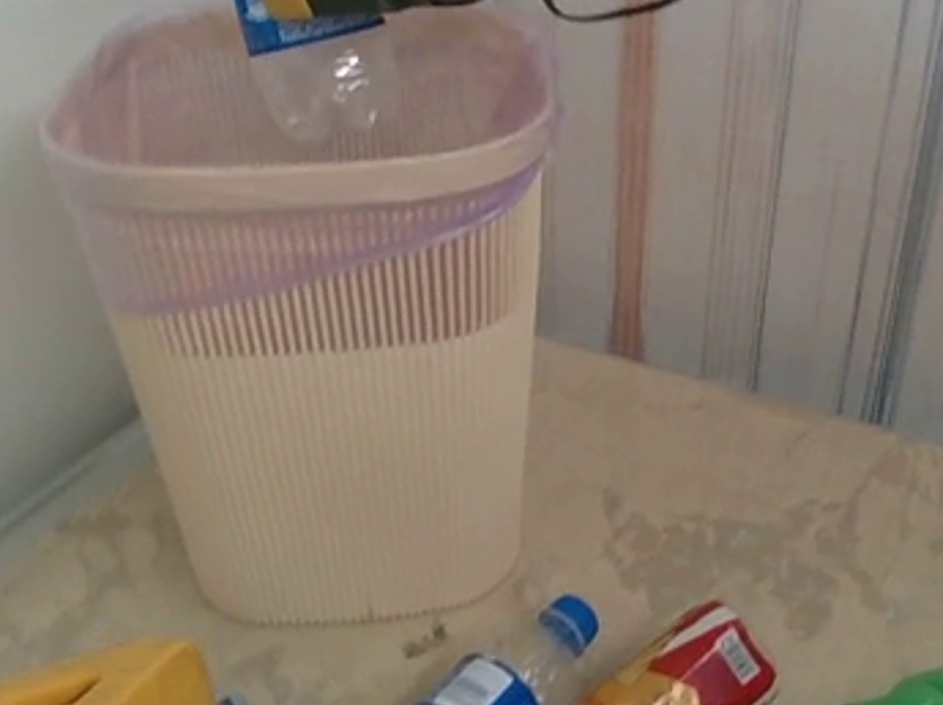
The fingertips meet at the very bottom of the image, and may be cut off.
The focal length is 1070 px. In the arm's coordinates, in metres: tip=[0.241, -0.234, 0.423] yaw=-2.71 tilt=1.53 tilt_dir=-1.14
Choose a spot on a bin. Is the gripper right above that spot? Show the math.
Bin: pixel (337, 375)
Going straight down, the gripper lands: below the picture
Error right in the picture ≈ -0.127 m
Error up in the picture ≈ 0.374 m
Picture right, in the arm's axes = (cos(yaw), sin(yaw)) = (cos(-2.71), sin(-2.71)) = (-0.908, -0.418)
Picture up, in the arm's axes = (-sin(yaw), cos(yaw)) = (0.418, -0.908)
Move = error right · picture right + error up · picture up = -0.127 · (-0.908, -0.418) + 0.374 · (0.418, -0.908) = (0.272, -0.287) m
Goal = tip + move = (0.241, -0.234) + (0.272, -0.287) = (0.513, -0.521) m
Distance to move = √(0.272² + (-0.287)²) = 0.395 m
Lined up (within 0.02 m)? 0.395 ≥ 0.02, so no
